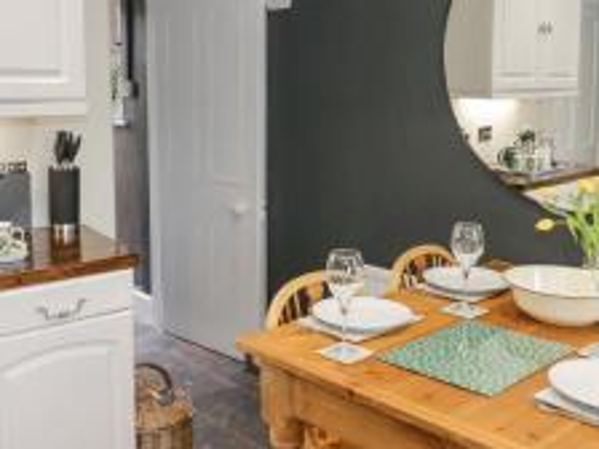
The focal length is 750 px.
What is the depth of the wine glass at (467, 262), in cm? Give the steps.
Opposite edges: (467, 220), (467, 312)
Actual size ≈ 27.2 cm
Apparent size = 312 - 220 = 92 px
Depth = focal length * actual size / apparent size = 750 * 27.2 / 92 = 221.7 cm
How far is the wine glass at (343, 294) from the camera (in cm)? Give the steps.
Opposite edges: (343, 248), (343, 356)
Actual size ≈ 26.9 cm
Apparent size = 356 - 248 = 108 px
Depth = focal length * actual size / apparent size = 750 * 26.9 / 108 = 186.8 cm
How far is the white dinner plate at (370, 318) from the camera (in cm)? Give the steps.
Opposite edges: (308, 316), (419, 316)
Actual size ≈ 30.3 cm
Apparent size = 419 - 308 = 111 px
Depth = focal length * actual size / apparent size = 750 * 30.3 / 111 = 204.7 cm
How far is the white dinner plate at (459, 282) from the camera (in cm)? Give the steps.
Opposite edges: (423, 280), (507, 283)
Actual size ≈ 27.0 cm
Apparent size = sqrt((507 - 423)^2 + (283 - 280)^2) = 84 px
Depth = focal length * actual size / apparent size = 750 * 27.0 / 84 = 241.1 cm
